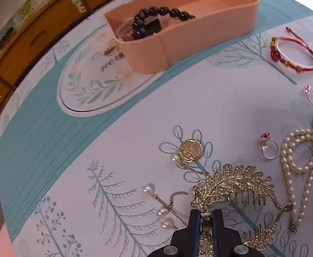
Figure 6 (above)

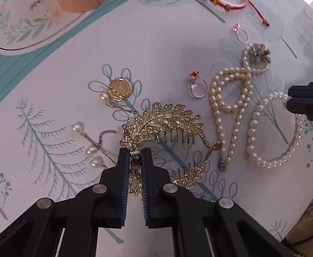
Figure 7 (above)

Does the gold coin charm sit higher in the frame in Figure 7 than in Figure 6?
yes

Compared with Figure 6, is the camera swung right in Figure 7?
yes

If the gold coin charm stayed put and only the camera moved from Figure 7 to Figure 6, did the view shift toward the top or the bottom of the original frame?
the top

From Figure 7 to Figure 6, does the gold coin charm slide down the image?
yes

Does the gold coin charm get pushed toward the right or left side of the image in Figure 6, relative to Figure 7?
right

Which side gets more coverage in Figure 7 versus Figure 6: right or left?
right

